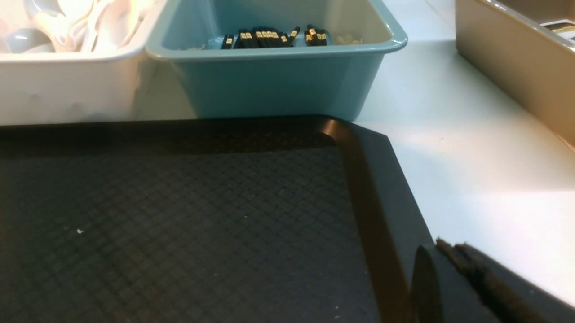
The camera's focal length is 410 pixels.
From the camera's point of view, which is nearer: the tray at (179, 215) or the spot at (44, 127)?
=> The tray at (179, 215) is closest.
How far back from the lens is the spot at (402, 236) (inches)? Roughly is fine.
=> It's about 11 in away.
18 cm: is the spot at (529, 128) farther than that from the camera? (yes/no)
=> Yes.
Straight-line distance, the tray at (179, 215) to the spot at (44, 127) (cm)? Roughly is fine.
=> It's about 18 cm.
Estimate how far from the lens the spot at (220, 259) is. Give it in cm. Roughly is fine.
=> It's 28 cm away.
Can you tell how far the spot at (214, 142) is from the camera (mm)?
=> 381 mm.
